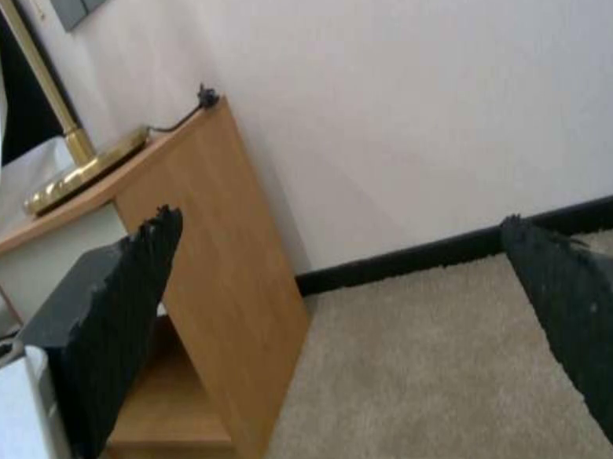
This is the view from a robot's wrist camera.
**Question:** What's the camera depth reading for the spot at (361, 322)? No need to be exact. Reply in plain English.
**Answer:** About 32 inches from the camera.

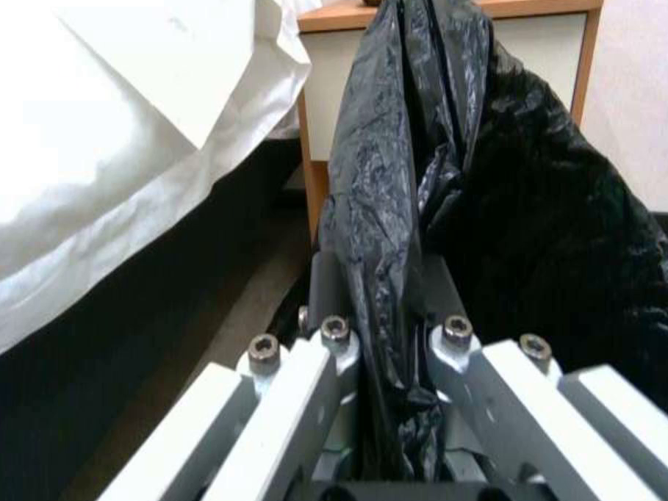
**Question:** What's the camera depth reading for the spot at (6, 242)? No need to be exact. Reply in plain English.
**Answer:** About 8 inches from the camera.

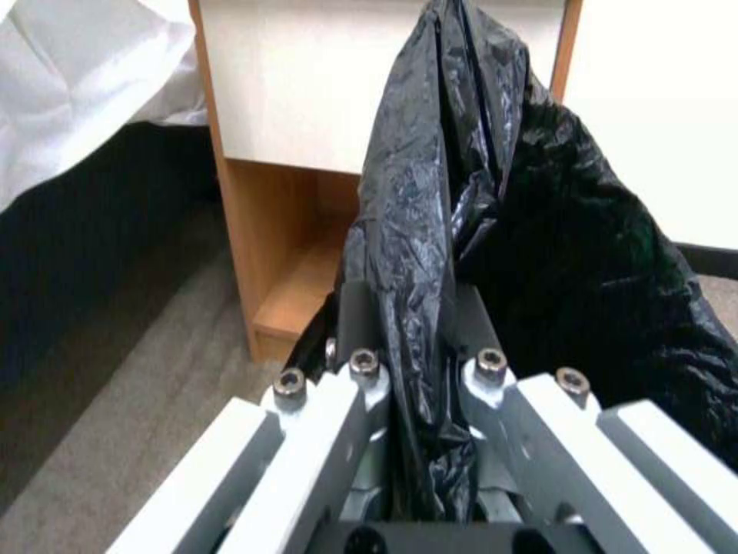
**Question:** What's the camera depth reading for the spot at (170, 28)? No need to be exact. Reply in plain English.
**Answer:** About 12 inches from the camera.

